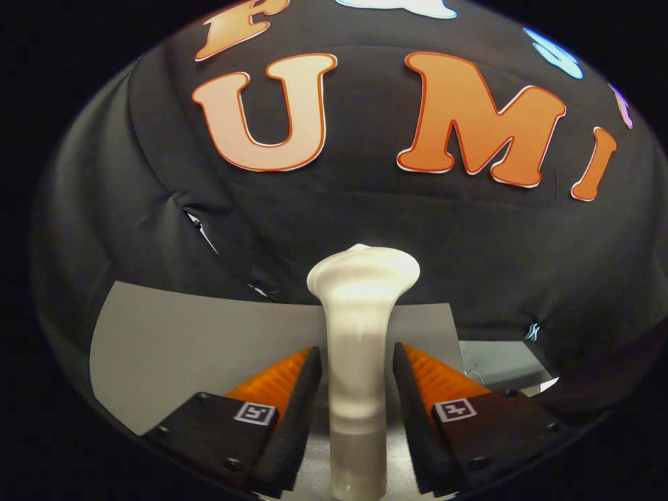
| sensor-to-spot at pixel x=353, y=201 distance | 519 millimetres. |
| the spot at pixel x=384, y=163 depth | 425 millimetres. |
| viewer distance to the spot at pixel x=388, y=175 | 440 millimetres. |
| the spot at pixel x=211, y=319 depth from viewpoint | 204 millimetres. |
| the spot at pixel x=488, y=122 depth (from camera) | 272 millimetres. |
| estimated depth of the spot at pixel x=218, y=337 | 185 millimetres. |
